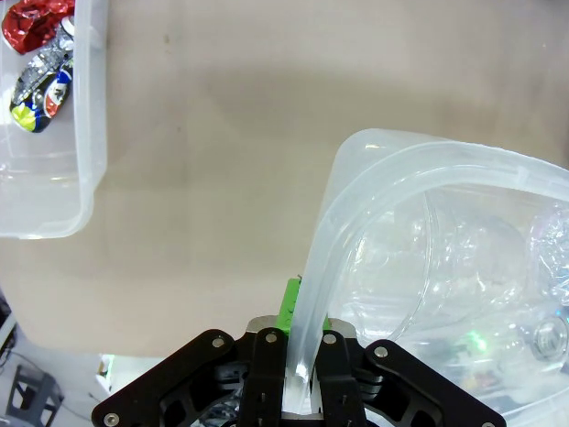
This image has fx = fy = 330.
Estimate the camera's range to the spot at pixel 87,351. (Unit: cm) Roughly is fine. about 44 cm
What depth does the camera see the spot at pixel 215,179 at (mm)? about 343 mm
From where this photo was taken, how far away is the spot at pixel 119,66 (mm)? about 279 mm
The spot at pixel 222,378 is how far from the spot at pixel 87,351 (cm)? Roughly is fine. about 48 cm
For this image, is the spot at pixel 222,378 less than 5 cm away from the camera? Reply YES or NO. NO
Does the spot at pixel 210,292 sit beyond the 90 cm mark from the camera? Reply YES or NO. NO
